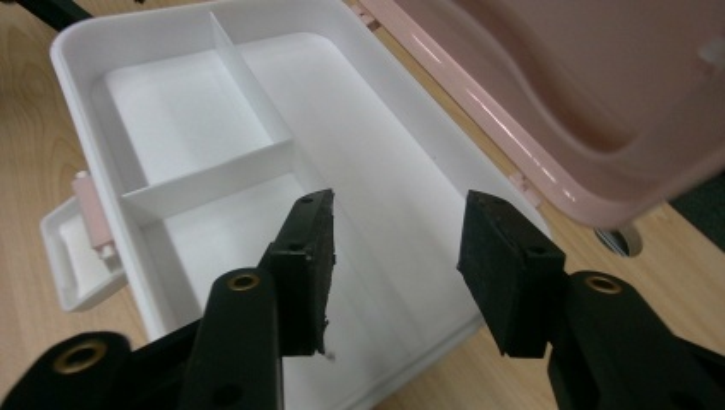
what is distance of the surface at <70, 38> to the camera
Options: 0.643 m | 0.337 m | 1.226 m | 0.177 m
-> 0.177 m
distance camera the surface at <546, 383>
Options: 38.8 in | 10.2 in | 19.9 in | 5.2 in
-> 10.2 in
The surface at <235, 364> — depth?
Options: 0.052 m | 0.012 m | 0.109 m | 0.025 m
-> 0.052 m
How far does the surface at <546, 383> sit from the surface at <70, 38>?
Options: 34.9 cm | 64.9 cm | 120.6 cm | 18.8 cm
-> 34.9 cm
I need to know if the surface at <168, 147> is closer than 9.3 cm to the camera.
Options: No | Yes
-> No
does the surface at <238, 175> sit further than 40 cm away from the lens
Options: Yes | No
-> No
